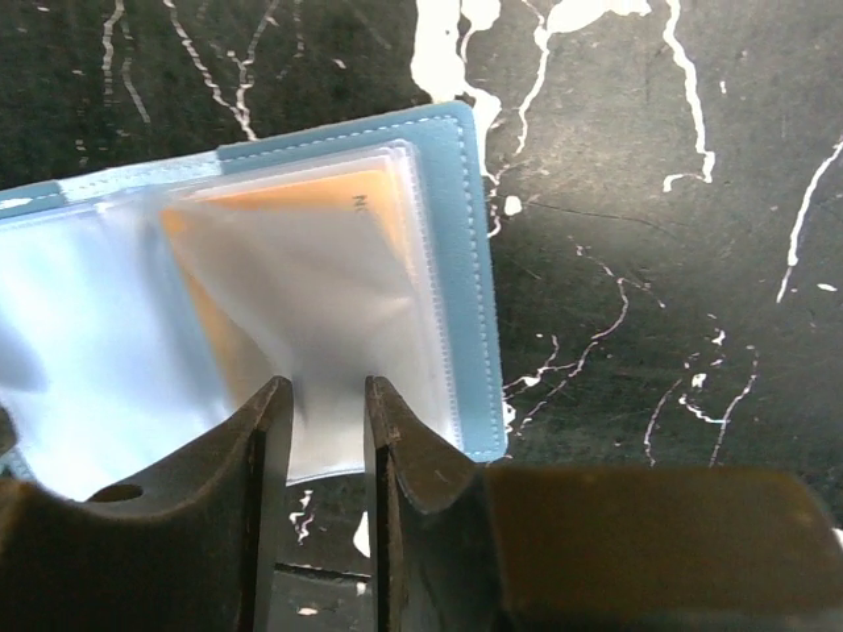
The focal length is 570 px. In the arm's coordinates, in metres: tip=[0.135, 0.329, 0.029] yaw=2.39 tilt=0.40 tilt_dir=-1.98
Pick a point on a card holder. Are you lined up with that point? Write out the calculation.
Card holder: pixel (87, 306)
Where the gripper would land: (327, 378)
Gap right in the image: about -0.063 m
Gap up in the image: about 0.019 m
Image right, in the arm's axes = (cos(yaw), sin(yaw)) = (cos(2.39), sin(2.39)) = (-0.731, 0.683)
Image up, in the arm's axes = (-sin(yaw), cos(yaw)) = (-0.683, -0.731)
Move = gap right * image right + gap up * image up = -0.063 * (-0.731, 0.683) + 0.019 * (-0.683, -0.731) = (0.033, -0.057) m
Goal = tip + move = (0.135, 0.329) + (0.033, -0.057) = (0.168, 0.272) m
Length of the move = sqrt(0.033^2 + (-0.057)^2) = 0.066 m
Lined up (within 0.02 m)? 0.066 >= 0.02, so no
